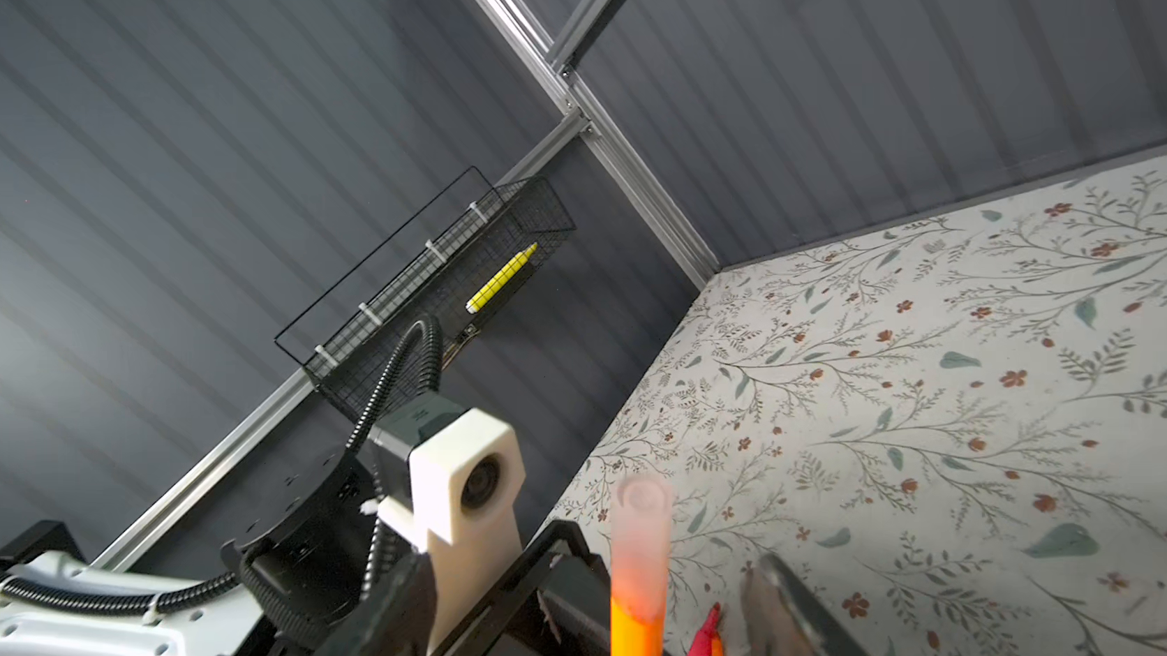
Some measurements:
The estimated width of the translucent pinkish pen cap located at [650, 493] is 1.5 centimetres.
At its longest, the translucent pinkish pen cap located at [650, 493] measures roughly 3.7 centimetres.
